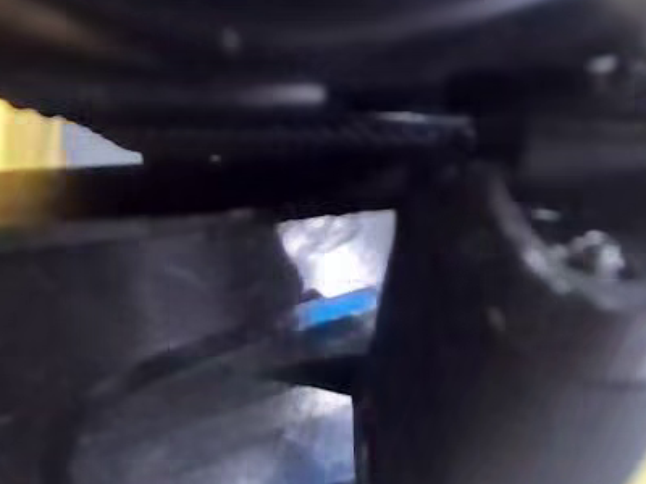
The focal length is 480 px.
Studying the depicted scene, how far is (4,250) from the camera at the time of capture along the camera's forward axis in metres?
0.07

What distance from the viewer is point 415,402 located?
0.209 feet

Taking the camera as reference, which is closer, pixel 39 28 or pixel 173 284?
pixel 39 28

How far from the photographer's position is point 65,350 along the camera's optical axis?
7.2cm

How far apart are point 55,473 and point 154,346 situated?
2.7 cm

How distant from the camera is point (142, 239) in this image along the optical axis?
2.80 inches

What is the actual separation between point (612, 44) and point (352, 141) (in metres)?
0.03

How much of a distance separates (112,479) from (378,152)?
0.235 ft

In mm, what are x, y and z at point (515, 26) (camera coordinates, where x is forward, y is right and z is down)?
(50, 19, -22)

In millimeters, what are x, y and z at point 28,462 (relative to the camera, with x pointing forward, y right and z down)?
(74, -47, 36)

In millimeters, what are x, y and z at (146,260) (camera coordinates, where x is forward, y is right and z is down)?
(72, -27, 3)

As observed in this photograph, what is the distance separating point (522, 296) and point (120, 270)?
0.06 meters

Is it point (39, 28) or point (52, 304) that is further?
point (52, 304)

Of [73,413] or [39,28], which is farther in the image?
[73,413]

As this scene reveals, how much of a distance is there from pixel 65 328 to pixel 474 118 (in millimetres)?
65

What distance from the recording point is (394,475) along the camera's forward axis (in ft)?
0.23

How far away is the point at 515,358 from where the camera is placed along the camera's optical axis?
0.167ft

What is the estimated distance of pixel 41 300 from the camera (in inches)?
2.71

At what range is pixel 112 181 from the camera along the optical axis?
7.8 centimetres

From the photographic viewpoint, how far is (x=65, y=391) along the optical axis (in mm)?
74
